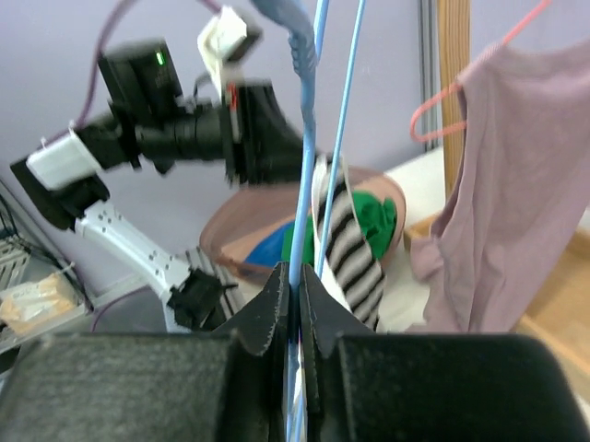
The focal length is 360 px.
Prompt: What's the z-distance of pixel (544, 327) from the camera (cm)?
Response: 54.8 cm

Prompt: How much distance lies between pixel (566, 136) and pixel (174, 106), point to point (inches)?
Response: 17.2 in

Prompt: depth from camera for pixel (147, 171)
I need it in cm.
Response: 79.6 cm

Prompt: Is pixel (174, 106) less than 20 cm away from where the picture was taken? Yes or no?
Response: no

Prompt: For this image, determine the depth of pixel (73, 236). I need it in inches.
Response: 31.1 in

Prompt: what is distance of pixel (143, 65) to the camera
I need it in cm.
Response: 33.6 cm

